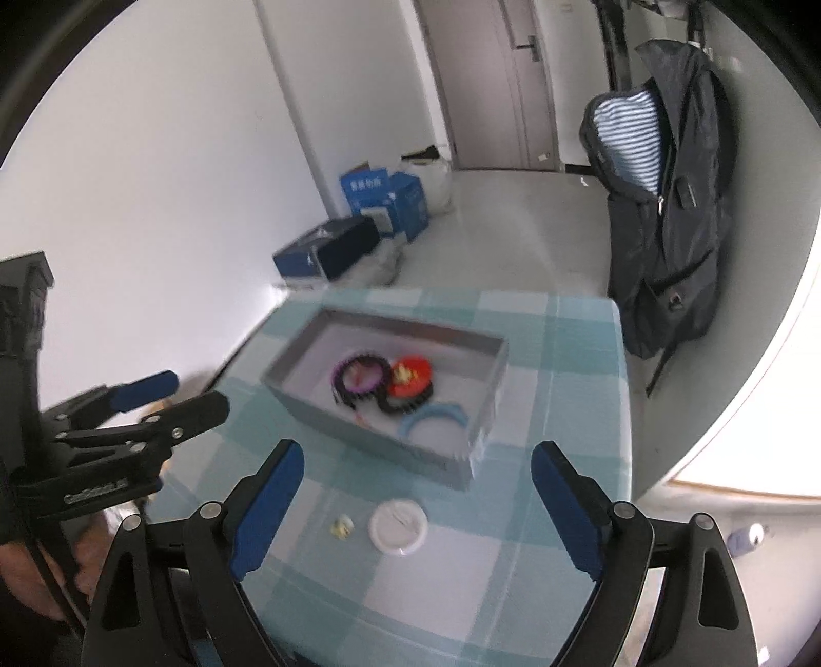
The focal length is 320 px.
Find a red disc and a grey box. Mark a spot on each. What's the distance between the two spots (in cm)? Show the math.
Red disc: pixel (411, 373), depth ≈ 26.8 cm
Grey box: pixel (468, 362), depth ≈ 25.2 cm
Offset in the image plane ≈ 4.7 cm
Depth offset = 26.8 − 25.2 = 1.6 cm
Straight-line distance = √(offset in the image plane² + depth offset²) = √(4.7² + 1.6²) = 5.0 cm
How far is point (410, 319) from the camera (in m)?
0.250
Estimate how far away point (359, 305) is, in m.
0.386
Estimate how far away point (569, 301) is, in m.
0.308
